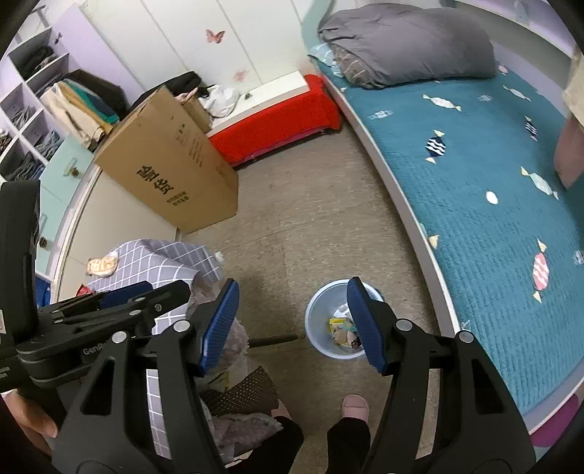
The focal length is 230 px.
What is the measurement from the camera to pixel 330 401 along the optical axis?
0.683 metres

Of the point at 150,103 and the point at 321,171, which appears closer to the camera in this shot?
the point at 150,103

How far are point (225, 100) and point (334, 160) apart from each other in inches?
30.82

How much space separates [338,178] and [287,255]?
1.653ft

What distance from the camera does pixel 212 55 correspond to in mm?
1082

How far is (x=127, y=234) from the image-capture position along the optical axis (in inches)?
38.26

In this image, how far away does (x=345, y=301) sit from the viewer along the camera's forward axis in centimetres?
82.2

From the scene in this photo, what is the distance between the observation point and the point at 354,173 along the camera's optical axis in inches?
46.58

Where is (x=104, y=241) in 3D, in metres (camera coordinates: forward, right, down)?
(0.815, -0.923, 0.081)

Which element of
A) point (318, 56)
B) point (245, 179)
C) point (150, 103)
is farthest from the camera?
point (245, 179)

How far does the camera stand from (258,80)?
1313 mm

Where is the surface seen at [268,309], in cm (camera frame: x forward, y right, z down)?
(98.1, -11.4, 38.9)

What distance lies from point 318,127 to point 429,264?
110.4 centimetres

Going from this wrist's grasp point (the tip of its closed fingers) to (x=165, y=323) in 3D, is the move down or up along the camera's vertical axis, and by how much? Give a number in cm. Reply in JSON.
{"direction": "down", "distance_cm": 11.8}

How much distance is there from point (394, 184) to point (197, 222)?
1167 mm

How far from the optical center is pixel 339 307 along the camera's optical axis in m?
0.834

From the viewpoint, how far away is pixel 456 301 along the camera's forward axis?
383 mm

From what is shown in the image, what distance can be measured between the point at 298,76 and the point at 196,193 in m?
0.969

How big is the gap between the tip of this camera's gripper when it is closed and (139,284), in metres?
0.150

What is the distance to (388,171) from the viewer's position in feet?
2.129

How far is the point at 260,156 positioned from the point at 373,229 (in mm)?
953

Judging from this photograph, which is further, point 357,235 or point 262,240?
point 262,240

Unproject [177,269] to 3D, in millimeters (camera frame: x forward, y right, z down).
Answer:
(347, -201, 78)

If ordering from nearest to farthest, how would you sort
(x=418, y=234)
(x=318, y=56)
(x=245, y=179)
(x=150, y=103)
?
(x=418, y=234)
(x=150, y=103)
(x=318, y=56)
(x=245, y=179)

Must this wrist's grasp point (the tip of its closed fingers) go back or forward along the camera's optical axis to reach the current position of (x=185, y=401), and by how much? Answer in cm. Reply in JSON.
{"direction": "back", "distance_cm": 8.7}

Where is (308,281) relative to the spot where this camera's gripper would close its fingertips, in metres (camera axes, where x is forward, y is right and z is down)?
(0.855, 0.067, 0.218)
